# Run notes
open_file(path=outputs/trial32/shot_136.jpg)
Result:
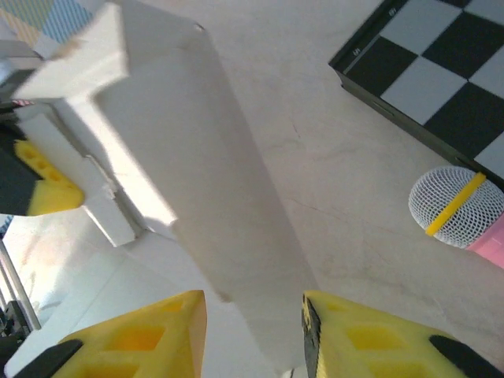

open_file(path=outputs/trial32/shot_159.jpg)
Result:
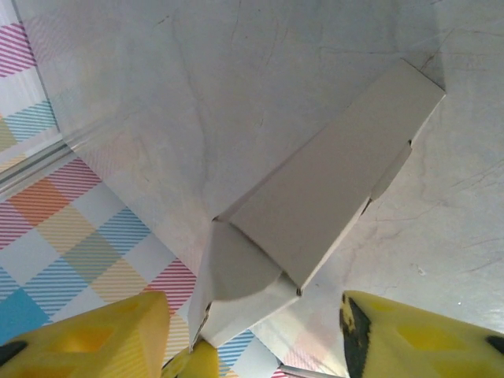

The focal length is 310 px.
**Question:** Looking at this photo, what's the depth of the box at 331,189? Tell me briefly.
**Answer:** Around 10.2 cm.

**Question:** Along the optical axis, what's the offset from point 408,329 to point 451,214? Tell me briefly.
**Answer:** 11.8 cm farther.

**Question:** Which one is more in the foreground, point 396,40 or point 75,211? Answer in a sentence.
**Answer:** Point 396,40 is closer.

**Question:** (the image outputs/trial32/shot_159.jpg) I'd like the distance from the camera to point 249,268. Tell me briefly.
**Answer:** Estimated at 8.4 cm.

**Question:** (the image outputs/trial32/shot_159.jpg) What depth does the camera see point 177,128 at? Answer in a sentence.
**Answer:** It's roughly 33.6 cm from the lens.

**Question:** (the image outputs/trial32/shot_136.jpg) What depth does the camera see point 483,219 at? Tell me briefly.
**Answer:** 18.3 cm, roughly.

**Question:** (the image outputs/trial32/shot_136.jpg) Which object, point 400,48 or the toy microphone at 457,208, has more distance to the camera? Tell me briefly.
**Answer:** Probably point 400,48.

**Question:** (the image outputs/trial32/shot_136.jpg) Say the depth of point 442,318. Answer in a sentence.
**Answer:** The camera is 21.9 cm from point 442,318.

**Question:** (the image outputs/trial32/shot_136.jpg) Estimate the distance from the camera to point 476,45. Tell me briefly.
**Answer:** Close to 21.0 cm.

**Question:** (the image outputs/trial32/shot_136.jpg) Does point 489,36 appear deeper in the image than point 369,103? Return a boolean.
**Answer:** false

